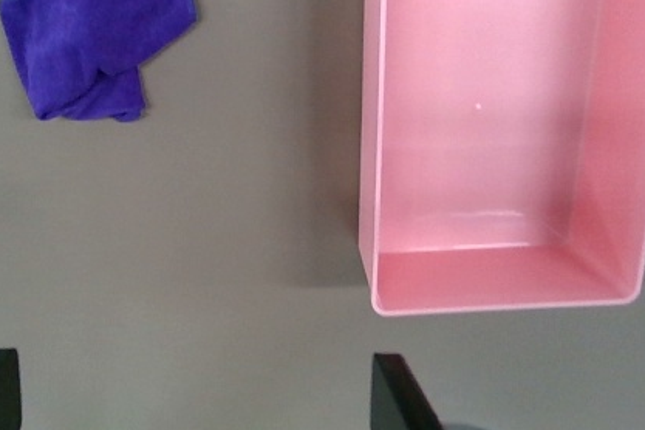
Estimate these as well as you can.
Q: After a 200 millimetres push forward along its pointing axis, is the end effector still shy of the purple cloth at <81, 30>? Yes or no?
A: Yes.
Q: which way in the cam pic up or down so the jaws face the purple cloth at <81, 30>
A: Up.
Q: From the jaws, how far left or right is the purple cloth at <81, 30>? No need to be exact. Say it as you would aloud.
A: Left one hundred twenty-three millimetres.
